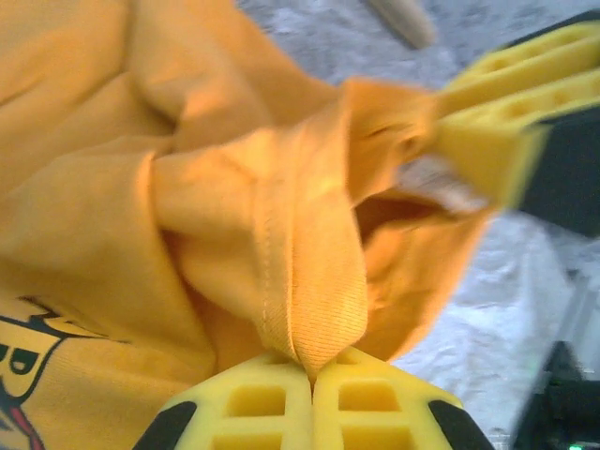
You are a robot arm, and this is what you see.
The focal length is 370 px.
Does the gap between the lens and the surface at <556, 284> exceed 87 cm?

no

From where this photo was taken, how far away is the surface at <549, 73>, in cm?

roughly 13 cm

What distance separates the surface at <264, 297> from the camera, in cm?

roughly 8 cm

Work out whether the surface at <501, 309> or the surface at <307, 173> is the more distant one.

the surface at <501, 309>

Measure the surface at <264, 297> to the surface at <549, 73>, straight line. Give it in cm.

roughly 13 cm

Find the real distance, not the image one, between the surface at <501, 309> and the surface at <295, 50>. Give it in cm.

roughly 37 cm

How far is the surface at <22, 158> from me, looking through this camera, in cm?

roughly 17 cm

the depth at the surface at <295, 50>, in cm?

roughly 36 cm

